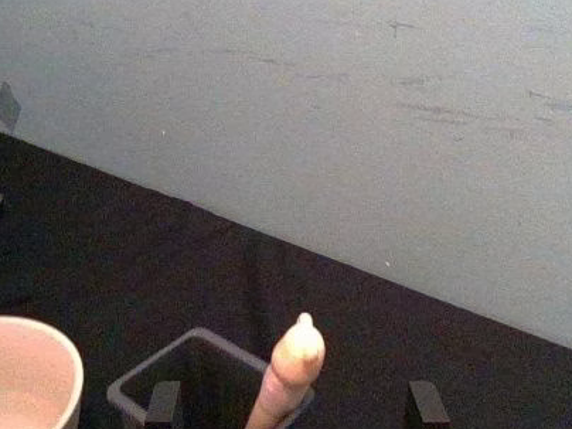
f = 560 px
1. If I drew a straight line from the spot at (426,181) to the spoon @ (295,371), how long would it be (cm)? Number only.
30.4
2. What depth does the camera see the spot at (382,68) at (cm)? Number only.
44.6
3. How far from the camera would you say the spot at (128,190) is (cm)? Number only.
65.4
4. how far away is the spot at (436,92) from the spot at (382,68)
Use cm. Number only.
4.8
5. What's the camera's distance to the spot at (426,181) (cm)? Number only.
45.8
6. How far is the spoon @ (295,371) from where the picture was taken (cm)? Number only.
18.6
